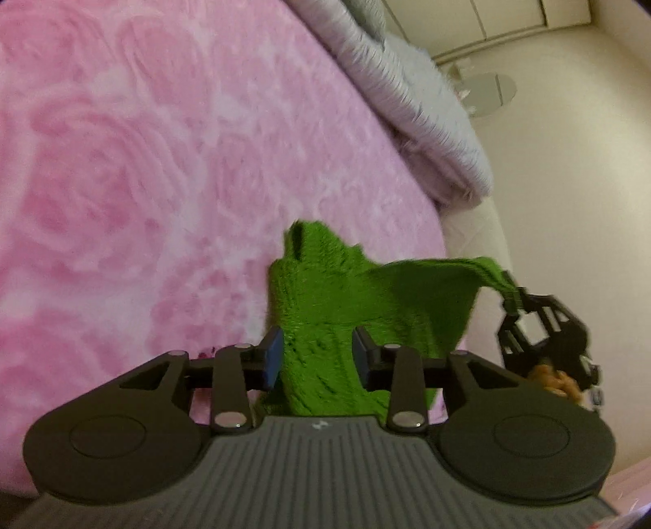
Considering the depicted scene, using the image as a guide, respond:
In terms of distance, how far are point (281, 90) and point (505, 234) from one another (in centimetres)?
136.5

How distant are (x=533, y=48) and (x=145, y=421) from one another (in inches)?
113.04

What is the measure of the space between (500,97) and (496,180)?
2.373ft

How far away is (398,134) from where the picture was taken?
100.4cm

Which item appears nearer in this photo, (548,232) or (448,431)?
(448,431)

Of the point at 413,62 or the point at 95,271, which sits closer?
the point at 95,271

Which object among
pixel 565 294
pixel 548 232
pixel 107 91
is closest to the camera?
pixel 107 91

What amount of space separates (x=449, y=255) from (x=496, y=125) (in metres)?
1.057

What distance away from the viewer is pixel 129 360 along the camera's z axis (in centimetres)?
13.8

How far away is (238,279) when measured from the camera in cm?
23.6

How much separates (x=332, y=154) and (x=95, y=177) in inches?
15.91

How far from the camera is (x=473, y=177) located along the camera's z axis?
110.0 cm

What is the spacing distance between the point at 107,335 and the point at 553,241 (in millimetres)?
1653

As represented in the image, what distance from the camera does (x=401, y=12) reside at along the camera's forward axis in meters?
1.620

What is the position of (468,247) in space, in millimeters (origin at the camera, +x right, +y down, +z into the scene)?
(642, -57, 1200)

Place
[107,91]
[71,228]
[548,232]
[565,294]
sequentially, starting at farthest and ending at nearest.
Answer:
[548,232], [565,294], [107,91], [71,228]

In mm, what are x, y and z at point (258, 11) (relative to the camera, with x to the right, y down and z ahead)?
(-115, -463, 416)

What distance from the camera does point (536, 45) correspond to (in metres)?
1.510

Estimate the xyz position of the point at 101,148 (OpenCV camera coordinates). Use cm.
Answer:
(-14.9, -7.6, 15.7)

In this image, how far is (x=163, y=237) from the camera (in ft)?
0.616

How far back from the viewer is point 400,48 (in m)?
1.113

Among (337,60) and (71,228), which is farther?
(337,60)

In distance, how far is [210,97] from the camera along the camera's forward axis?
268mm
